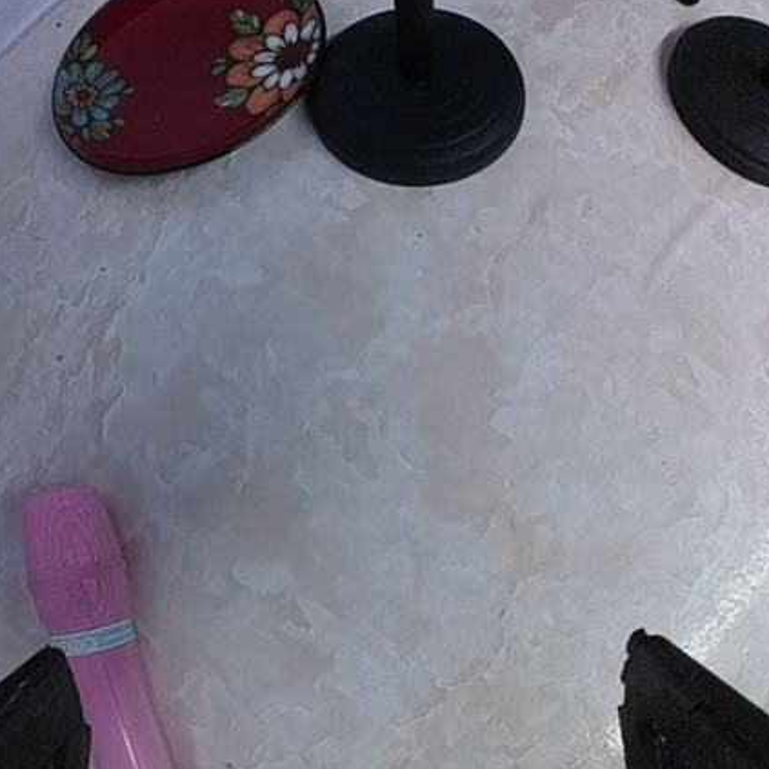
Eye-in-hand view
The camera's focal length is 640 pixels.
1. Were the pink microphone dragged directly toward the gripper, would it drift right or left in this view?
right
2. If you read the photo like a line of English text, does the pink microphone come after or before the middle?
before
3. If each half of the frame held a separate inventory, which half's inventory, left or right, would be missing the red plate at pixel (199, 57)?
right
